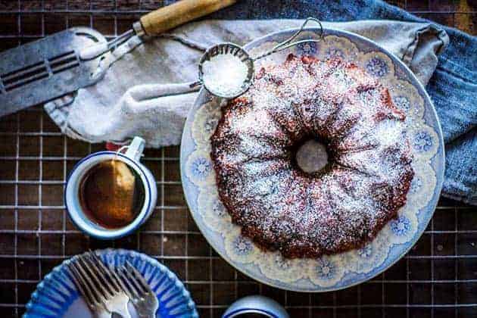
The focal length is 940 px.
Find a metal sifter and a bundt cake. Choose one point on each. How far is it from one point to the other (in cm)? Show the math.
Metal sifter: pixel (238, 66), depth ≈ 104.8 cm
Bundt cake: pixel (328, 189), depth ≈ 104.2 cm
Offset across the image ≈ 17.0 cm
Depth offset = 104.8 − 104.2 = 0.6 cm
Distance = √(offset across the image² + depth offset²) = √(17.0² + 0.6²) = 17.0 cm
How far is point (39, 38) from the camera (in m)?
1.141
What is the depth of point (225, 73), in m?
1.044
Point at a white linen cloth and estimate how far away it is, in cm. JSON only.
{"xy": [172, 68], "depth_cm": 112.0}
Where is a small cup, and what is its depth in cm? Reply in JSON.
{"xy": [92, 163], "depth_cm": 107.0}
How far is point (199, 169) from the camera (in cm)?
106.6
